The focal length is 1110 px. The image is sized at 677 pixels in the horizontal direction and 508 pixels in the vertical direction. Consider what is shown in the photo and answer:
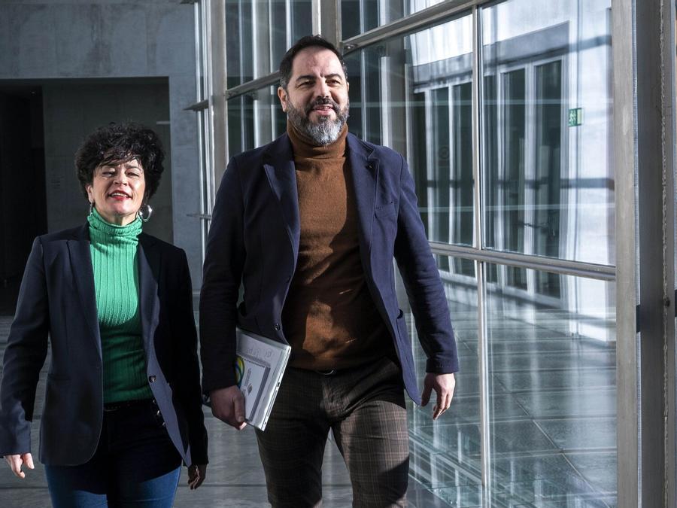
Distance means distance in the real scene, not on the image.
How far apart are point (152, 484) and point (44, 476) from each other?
4044 mm

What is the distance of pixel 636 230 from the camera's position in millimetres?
3491

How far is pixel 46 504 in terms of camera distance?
6.14 m

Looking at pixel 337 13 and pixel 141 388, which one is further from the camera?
pixel 337 13

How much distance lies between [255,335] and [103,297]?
1.40 ft

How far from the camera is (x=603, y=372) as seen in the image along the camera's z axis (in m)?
4.10

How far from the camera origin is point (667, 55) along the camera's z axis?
3416mm

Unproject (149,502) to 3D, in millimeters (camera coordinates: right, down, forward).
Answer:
(-513, 674, 3044)

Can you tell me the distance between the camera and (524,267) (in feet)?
15.7

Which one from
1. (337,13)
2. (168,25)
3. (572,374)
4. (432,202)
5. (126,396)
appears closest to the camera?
(126,396)

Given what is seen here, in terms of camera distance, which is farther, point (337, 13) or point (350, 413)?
point (337, 13)

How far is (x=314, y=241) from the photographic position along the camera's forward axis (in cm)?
310

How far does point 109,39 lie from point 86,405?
1931 centimetres

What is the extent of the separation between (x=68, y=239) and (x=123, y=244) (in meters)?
0.15

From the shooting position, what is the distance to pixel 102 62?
844 inches

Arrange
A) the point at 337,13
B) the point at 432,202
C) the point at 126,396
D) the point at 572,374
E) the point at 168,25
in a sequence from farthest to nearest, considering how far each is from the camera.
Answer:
the point at 168,25 > the point at 337,13 > the point at 432,202 > the point at 572,374 > the point at 126,396

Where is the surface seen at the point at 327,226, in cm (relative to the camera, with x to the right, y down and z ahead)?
(-3, -8, 311)

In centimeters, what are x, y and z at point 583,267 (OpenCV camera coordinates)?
(93, 5, 422)

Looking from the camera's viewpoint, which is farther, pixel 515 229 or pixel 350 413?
pixel 515 229

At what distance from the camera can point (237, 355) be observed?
10.4 ft

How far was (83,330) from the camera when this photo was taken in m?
3.02

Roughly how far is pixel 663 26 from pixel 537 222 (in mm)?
1432

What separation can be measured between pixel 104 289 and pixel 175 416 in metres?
0.40
